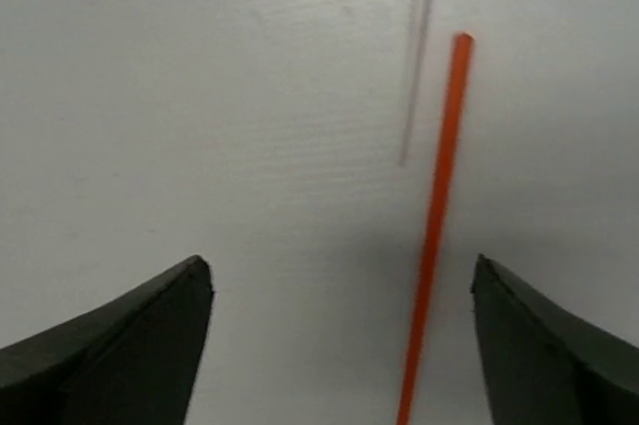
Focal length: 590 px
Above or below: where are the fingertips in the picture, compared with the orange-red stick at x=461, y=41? Below.
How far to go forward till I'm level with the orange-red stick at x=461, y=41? Around 0.099 m.
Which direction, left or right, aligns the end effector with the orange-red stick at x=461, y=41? Right.
